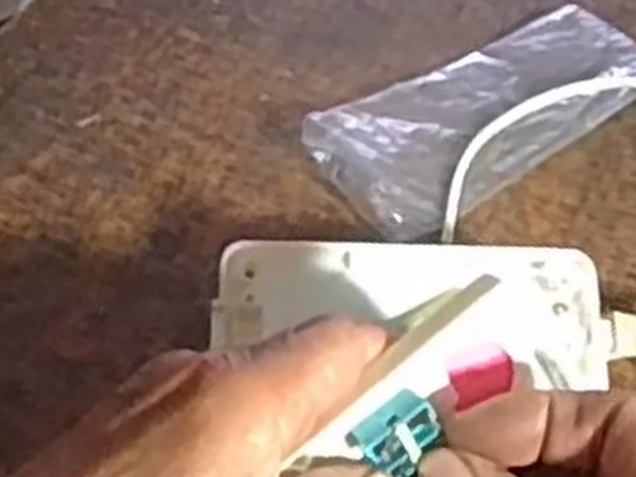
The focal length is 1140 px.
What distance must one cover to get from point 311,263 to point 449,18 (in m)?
0.197

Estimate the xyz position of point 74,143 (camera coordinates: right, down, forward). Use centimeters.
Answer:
(-9.7, -3.8, 44.8)

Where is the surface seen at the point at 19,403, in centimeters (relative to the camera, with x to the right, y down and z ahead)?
(-9.8, 5.4, 36.8)

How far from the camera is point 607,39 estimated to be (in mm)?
538

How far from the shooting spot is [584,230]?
1.519 ft

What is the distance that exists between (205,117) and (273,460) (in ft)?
0.764

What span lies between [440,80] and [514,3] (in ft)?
0.262

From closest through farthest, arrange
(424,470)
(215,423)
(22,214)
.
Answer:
1. (215,423)
2. (424,470)
3. (22,214)

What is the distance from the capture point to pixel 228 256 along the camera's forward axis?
1.259ft

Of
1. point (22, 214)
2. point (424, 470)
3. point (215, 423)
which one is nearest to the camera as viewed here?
point (215, 423)

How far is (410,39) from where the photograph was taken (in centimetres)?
52.6

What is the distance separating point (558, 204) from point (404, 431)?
7.62 inches

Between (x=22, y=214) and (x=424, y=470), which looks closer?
(x=424, y=470)

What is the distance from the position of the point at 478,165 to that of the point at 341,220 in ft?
0.221

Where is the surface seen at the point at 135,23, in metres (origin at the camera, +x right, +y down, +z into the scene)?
(-0.082, -0.096, 0.505)

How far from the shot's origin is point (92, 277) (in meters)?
0.404

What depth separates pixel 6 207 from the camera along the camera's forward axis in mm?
419

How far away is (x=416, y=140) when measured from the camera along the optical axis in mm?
472

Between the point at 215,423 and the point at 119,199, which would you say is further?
the point at 119,199

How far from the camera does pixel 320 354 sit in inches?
11.28

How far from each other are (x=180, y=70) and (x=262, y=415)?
0.842 feet

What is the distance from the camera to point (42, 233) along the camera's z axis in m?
0.415
